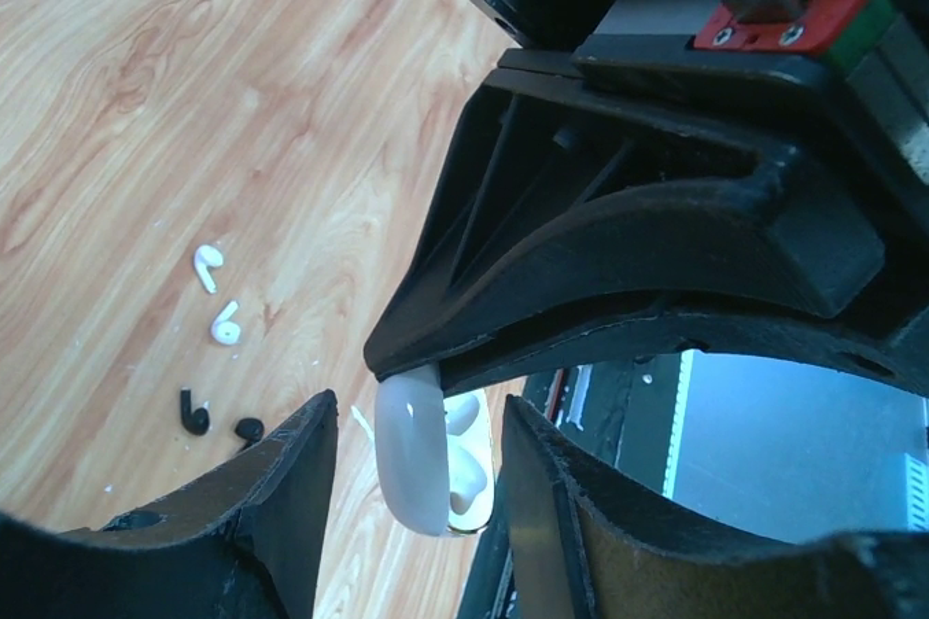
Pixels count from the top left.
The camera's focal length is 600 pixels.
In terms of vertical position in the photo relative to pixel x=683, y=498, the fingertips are further up.
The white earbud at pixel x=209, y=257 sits 293 millimeters from the gripper's fingertips.
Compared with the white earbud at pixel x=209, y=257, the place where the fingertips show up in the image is lower.
